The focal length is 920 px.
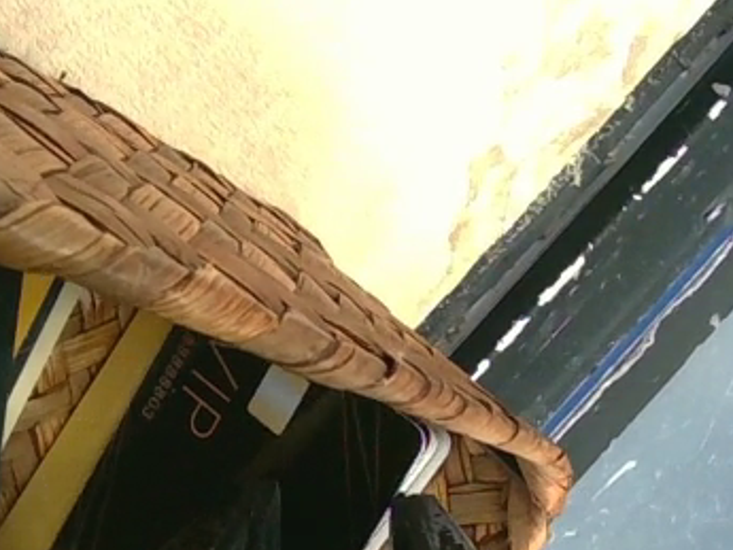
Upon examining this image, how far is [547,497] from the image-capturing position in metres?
0.151

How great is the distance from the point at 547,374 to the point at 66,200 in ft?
0.782

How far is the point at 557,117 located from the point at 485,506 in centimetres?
11.3

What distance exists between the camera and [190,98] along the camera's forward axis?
16.1 cm

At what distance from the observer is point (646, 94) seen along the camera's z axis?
0.255m

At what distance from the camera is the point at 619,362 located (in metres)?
0.322

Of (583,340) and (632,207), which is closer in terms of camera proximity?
(632,207)

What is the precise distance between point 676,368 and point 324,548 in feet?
0.803

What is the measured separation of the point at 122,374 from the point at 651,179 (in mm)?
176

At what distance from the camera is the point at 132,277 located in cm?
7.3

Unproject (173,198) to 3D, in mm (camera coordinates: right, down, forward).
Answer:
(-23, -9, 111)

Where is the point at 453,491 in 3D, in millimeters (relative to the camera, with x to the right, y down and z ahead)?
(16, 39, 162)

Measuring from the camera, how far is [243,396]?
0.160m

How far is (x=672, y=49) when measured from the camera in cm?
25.1

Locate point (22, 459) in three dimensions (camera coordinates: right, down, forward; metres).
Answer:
(-0.065, 0.035, 0.171)

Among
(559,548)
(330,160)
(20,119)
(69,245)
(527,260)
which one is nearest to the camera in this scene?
(69,245)

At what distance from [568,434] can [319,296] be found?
22.8cm

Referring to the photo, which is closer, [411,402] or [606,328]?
[411,402]

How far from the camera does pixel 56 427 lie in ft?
0.566

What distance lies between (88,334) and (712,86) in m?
0.198

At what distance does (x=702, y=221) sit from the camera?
1.019ft

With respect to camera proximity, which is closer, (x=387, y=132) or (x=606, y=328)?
(x=387, y=132)

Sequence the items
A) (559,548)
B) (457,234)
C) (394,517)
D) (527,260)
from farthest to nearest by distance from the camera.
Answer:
(559,548), (527,260), (457,234), (394,517)
